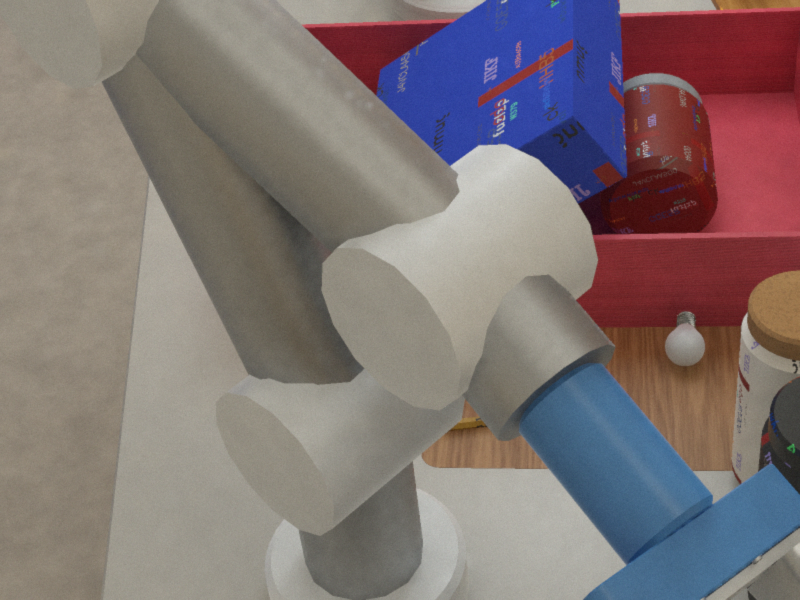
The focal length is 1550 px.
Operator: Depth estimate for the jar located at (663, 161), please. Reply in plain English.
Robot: Somewhere near 101 cm.
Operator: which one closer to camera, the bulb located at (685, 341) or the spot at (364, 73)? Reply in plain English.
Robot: The bulb located at (685, 341) is closest.
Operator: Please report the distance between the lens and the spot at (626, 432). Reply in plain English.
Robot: 65 cm or so.
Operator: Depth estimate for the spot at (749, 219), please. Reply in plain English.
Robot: Looks like 108 cm.
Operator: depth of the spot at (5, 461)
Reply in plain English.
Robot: 214 cm.
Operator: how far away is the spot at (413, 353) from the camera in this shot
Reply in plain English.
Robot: About 67 cm.
